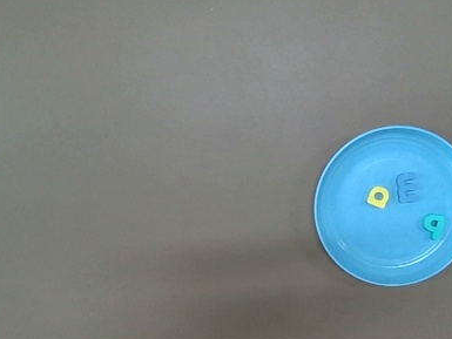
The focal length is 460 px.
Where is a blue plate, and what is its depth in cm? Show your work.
Location: (395, 207)
Edges: (396, 127), (396, 285)
Span in the image = 285 - 127 = 158 px
Physical span ≈ 19.6 cm
Distance = focal length * physical span / span in the image = 460 * 19.6 / 158 = 57.1 cm
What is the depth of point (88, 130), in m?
0.56
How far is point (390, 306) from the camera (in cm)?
59.1
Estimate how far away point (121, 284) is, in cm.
59.2
